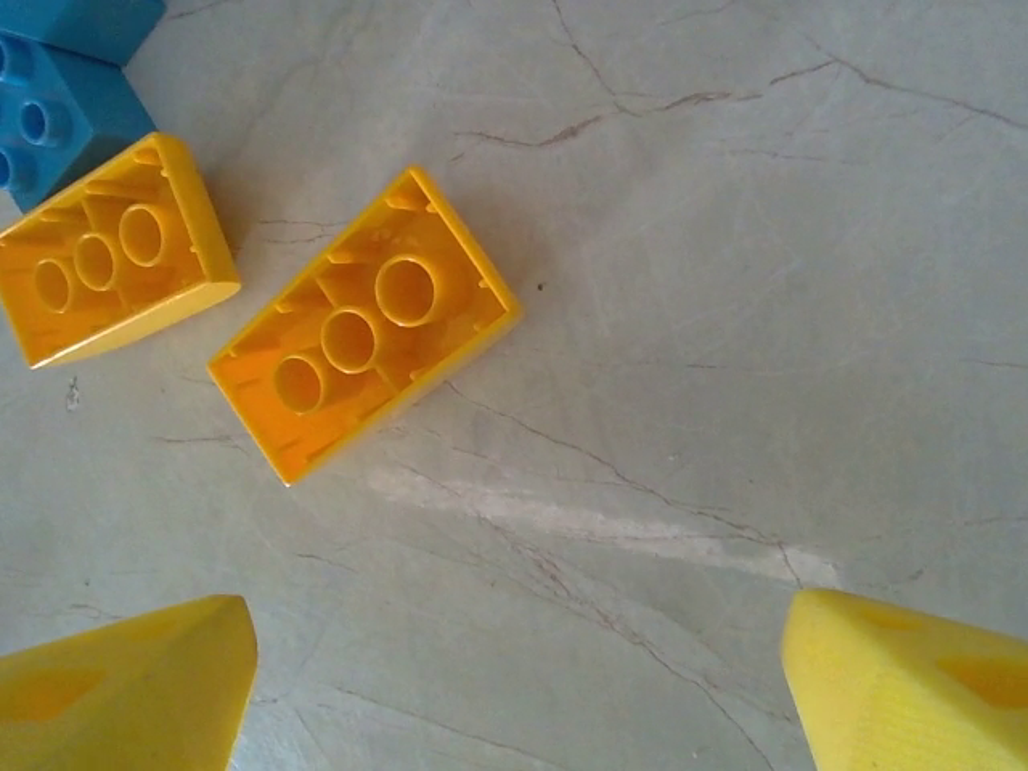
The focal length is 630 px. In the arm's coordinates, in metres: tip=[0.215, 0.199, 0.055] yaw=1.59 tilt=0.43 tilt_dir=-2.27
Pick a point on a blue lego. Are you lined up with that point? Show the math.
Blue lego: at (73, 111)
Going straight down, the gripper lands at: (584, 515)
Error right in the picture ≈ -0.108 m
Error up in the picture ≈ 0.087 m
Picture right, in the arm's axes = (cos(yaw), sin(yaw)) = (cos(1.59), sin(1.59)) = (-0.019, 1.000)
Picture up, in the arm's axes = (-sin(yaw), cos(yaw)) = (-1.000, -0.019)
Move = error right × picture right + error up × picture up = -0.108 × (-0.019, 1.000) + 0.087 × (-1.000, -0.019) = (-0.085, -0.110) m
New position = tip + move = (0.215, 0.199) + (-0.085, -0.110) = (0.130, 0.089) m
Length of the move = √((-0.085)² + (-0.110)²) = 0.139 m
Lined up (within 0.02 m)? 0.139 ≥ 0.02, so no
